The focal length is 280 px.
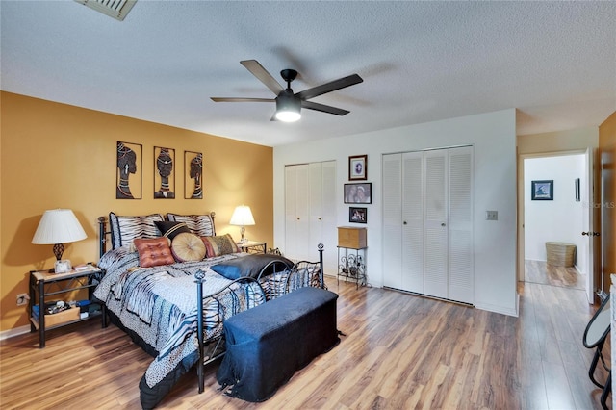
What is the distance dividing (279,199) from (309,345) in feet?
11.7

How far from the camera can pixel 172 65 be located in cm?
222

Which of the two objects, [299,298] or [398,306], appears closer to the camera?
[299,298]

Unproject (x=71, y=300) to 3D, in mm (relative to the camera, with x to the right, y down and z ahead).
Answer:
(-2607, 1056, 3119)

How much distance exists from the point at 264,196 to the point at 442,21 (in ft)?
13.9

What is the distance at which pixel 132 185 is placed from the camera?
3.62 meters

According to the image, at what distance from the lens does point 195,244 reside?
333 centimetres

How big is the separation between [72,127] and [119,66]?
57.9 inches

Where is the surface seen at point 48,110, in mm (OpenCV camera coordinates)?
(-2732, -999, 2979)

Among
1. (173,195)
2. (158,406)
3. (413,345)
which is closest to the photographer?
(158,406)

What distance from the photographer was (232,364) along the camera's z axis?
2037 mm

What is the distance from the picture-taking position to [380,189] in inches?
171

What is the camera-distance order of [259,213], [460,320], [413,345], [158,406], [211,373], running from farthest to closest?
1. [259,213]
2. [460,320]
3. [413,345]
4. [211,373]
5. [158,406]

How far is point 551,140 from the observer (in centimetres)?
417

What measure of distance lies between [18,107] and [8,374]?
2.43 meters

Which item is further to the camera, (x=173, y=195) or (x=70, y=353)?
(x=173, y=195)

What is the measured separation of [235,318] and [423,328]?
2.05m

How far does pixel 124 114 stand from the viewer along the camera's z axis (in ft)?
11.3

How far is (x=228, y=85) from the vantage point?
2.58 metres

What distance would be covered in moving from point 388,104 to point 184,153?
2909 mm

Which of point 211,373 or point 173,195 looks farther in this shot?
point 173,195

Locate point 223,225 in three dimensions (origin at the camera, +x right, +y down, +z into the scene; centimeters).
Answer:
(-140, 34, 469)

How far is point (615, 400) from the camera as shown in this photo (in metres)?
1.60
